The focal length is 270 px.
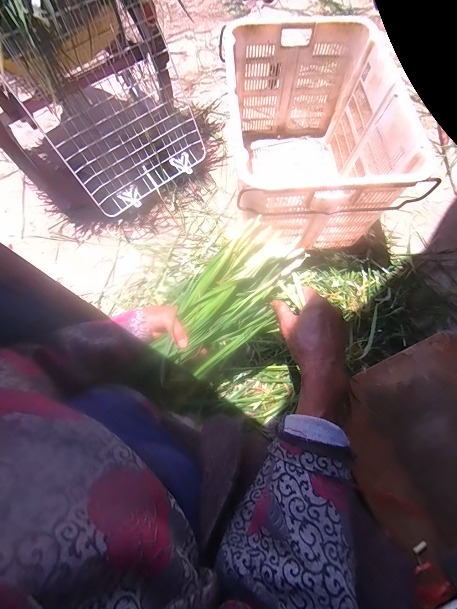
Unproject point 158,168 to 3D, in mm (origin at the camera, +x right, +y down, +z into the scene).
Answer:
(-244, -475, 937)

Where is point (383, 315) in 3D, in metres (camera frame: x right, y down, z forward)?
(0.503, 0.034, 0.866)

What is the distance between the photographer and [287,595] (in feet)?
0.725

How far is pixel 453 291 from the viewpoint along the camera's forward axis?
3.154ft

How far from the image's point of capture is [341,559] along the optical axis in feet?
0.760

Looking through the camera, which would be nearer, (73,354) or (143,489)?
(143,489)

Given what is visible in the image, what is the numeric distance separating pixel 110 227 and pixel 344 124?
1012mm

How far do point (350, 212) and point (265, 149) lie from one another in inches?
23.59

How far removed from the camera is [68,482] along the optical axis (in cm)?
18.3

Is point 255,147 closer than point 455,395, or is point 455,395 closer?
point 455,395

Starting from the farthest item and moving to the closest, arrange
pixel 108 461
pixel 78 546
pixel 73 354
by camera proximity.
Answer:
pixel 73 354 → pixel 108 461 → pixel 78 546

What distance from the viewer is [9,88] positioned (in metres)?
0.690

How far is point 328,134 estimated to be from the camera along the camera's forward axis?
3.801 feet

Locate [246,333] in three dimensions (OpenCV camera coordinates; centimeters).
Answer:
(3.0, 4.7, 43.4)

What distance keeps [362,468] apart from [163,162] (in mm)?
1034

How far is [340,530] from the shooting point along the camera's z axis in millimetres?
241

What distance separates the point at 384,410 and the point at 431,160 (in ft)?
1.964

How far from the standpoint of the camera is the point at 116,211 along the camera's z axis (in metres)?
0.889

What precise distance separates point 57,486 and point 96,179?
0.888m

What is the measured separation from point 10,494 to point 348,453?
0.296 m

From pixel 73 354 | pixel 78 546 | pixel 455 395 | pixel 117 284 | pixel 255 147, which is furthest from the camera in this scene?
pixel 255 147

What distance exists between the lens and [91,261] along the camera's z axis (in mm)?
974

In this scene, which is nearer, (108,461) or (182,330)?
(108,461)
